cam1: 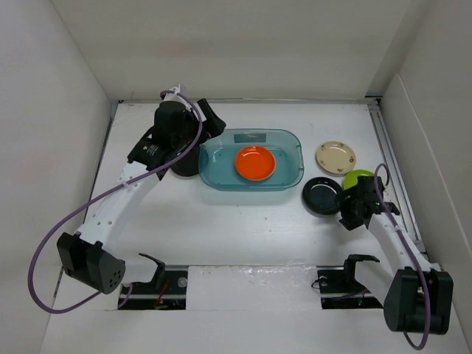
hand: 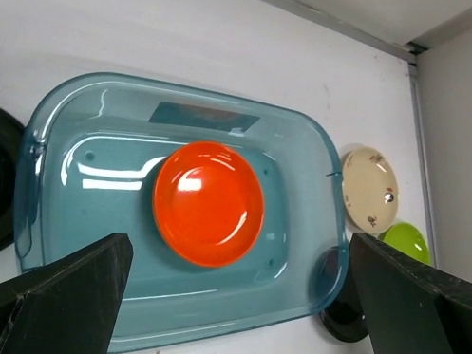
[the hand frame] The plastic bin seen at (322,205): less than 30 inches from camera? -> Yes.
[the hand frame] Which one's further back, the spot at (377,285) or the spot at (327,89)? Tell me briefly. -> The spot at (327,89).
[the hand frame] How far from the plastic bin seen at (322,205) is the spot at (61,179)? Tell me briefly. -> Around 12.6 inches, point to point.
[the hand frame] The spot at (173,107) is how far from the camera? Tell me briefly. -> Maybe 15.8 inches.
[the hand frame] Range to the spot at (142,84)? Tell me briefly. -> 14.3 inches, roughly.
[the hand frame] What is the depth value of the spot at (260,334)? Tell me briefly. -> About 18.7 inches.
